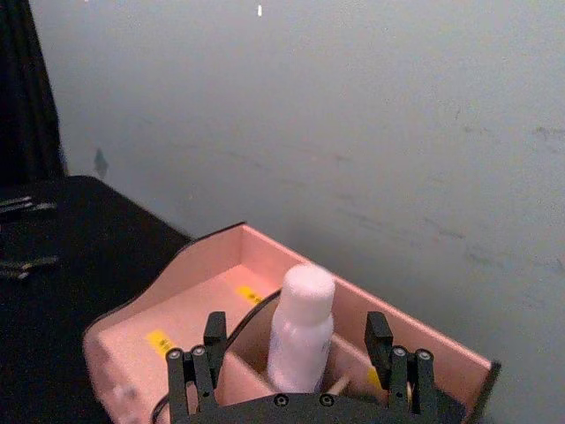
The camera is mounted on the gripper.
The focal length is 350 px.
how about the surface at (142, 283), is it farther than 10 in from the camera Yes
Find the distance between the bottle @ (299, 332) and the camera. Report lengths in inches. About 9.1 in
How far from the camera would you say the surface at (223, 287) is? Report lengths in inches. About 15.1 in
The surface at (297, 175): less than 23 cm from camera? No
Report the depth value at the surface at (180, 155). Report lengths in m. About 0.582 m
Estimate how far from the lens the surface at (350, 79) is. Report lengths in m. About 0.347 m
